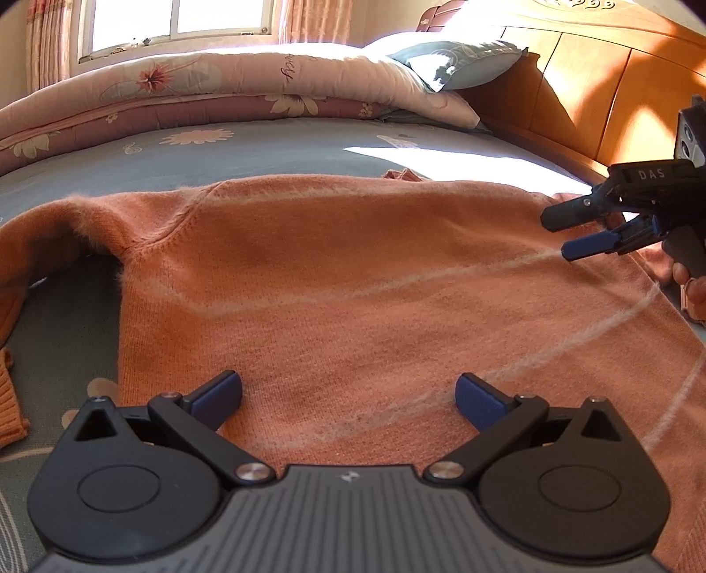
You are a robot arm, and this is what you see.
Report the depth value at the point at (257, 316). [inches] 7.0
Where along the depth axis is the point at (132, 227), counting from the camera (inches)? 6.4
What distance is the point at (503, 207) from the camera at (inches)? 11.5
Which one's nearer, the point at (193, 160) or the point at (85, 213)? point at (85, 213)
Compute the depth of the point at (298, 379) in camera coordinates. [inches] 5.9
